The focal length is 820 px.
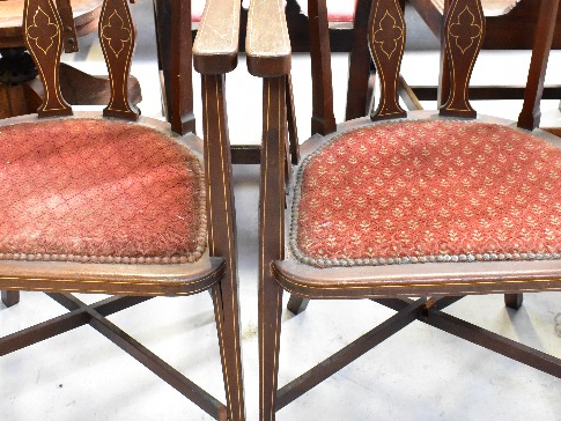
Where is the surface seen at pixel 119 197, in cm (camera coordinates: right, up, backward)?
(-25, 2, -125)

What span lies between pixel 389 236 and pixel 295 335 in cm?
62

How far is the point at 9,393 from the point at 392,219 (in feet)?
2.83

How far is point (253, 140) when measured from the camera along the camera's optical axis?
2.29 m

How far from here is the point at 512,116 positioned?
247 centimetres

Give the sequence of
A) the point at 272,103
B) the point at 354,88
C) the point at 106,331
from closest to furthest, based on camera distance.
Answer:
1. the point at 272,103
2. the point at 106,331
3. the point at 354,88

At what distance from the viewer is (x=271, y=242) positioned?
45.3 inches

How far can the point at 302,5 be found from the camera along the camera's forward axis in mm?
2543

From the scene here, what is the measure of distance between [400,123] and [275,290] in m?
0.45

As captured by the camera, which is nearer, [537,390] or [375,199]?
[375,199]

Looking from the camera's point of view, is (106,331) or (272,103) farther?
(106,331)

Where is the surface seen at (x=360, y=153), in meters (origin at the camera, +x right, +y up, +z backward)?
(0.13, 0.10, -1.37)

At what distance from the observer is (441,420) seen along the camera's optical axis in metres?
1.55

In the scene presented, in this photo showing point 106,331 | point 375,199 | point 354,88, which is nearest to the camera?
point 375,199

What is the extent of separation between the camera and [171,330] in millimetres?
1744

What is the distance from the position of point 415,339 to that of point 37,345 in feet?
2.59

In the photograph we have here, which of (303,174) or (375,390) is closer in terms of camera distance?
(303,174)

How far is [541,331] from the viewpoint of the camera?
1744 millimetres

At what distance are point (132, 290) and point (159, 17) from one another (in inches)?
33.6

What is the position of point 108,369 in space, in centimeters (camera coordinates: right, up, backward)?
(-35, -32, -165)

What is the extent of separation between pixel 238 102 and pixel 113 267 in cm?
147

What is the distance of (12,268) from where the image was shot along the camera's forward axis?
116 centimetres

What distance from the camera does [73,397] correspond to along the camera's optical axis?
159 centimetres
